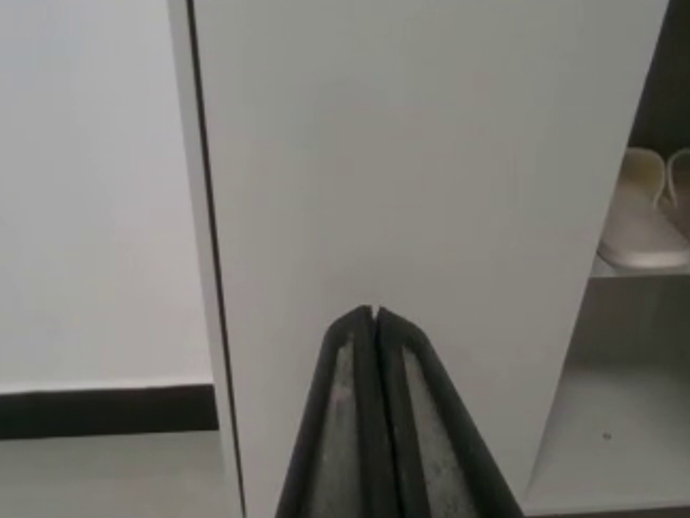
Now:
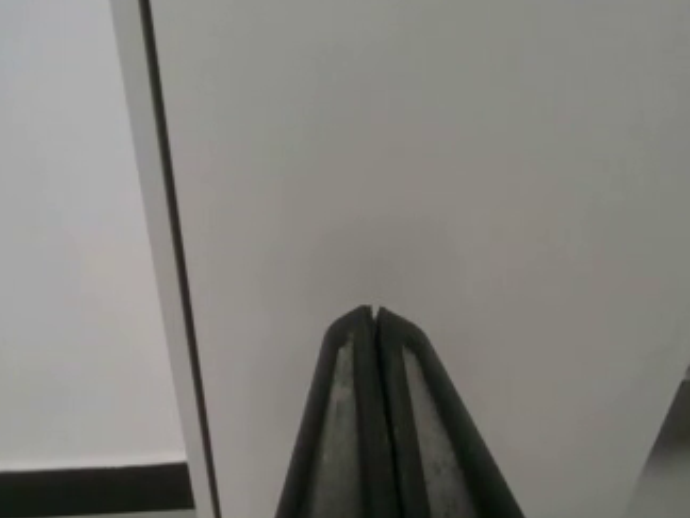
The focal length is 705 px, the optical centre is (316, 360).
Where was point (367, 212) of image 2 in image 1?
[348, 104]
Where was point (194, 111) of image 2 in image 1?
[225, 22]
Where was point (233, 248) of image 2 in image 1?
[250, 130]
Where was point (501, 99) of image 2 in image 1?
[443, 17]
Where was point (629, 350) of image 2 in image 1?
[553, 227]
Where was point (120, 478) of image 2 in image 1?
[140, 398]
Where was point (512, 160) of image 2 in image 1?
[453, 65]
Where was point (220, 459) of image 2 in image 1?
[237, 313]
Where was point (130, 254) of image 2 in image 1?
[154, 189]
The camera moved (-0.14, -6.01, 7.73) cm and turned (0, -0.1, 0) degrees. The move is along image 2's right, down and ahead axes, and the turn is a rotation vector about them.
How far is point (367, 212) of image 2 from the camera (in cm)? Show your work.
Same point in image 1: (348, 104)
Lens distortion: small
Without the rotation = (348, 104) rotated by (0, 0.1, 0) degrees = (349, 104)
Parallax in y = 104 - 212 = -108 px
Pixels from centre = 104 - 360 = -256 px
Depth = (focal length × move down - pixels from centre × move ahead) / parallax = (705 × (-6.01) - (-256) × 7.73) / (-108) = (-4237.05 - (-1978.88)) / (-108) = -2258.17 / (-108) = 20.9 cm
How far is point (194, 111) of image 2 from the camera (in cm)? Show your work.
Same point in image 1: (225, 22)
Lens distortion: small
Without the rotation = (225, 22) rotated by (0, 0.1, 0) degrees = (226, 22)
Parallax in y = 22 - 111 = -89 px
Pixels from centre = 22 - 360 = -338 px
Depth = (focal length × move down - pixels from centre × move ahead) / parallax = (705 × (-6.01) - (-338) × 7.73) / (-89) = (-4237.05 - (-2612.74)) / (-89) = -1624.31 / (-89) = 18.3 cm
